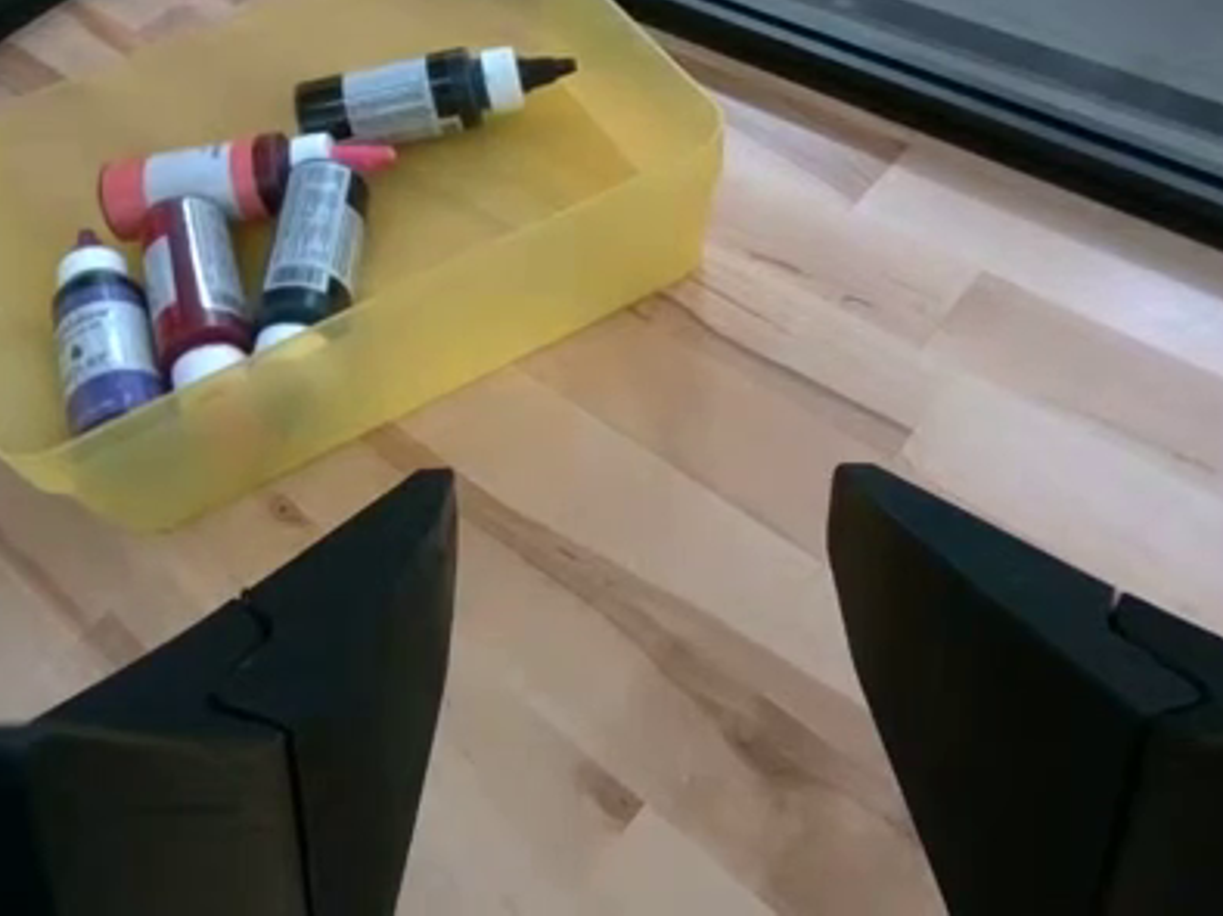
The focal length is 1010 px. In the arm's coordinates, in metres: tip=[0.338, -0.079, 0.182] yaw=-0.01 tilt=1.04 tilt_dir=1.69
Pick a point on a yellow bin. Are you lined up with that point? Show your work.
Yellow bin: at (569, 253)
Going straight down, the gripper lands at: (759, 881)
Gap right in the image: about -0.040 m
Gap up in the image: about 0.181 m
Image right, in the arm's axes = (cos(yaw), sin(yaw)) = (cos(-0.01), sin(-0.01)) = (1.000, -0.010)
Image up, in the arm's axes = (-sin(yaw), cos(yaw)) = (0.010, 1.000)
Move = gap right * image right + gap up * image up = -0.040 * (1.000, -0.010) + 0.181 * (0.010, 1.000) = (-0.038, 0.181) m
New position = tip + move = (0.338, -0.079) + (-0.038, 0.181) = (0.300, 0.102) m
Length of the move = sqrt((-0.038)^2 + 0.181^2) = 0.185 m
Lined up (within 0.02 m)? 0.185 >= 0.02, so no
